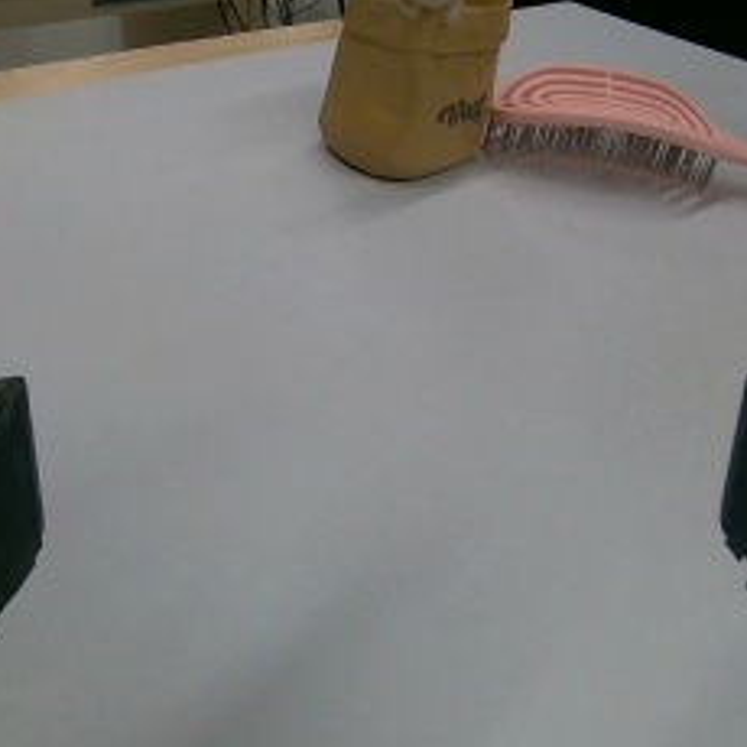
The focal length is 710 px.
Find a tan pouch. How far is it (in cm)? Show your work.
Location: (414, 73)
Endpoints: (334, 54), (489, 92)
Apparent span = sqrt((489 - 334)^2 + (92 - 54)^2) = 160 px
True span: about 7.3 cm
Depth = focal length * true span / apparent span = 710 * 7.3 / 160 = 32.4 cm
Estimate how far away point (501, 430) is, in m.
0.215
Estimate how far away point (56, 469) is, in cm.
18.8
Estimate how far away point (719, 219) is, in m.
0.340
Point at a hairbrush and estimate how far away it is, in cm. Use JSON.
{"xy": [595, 118], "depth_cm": 33.6}
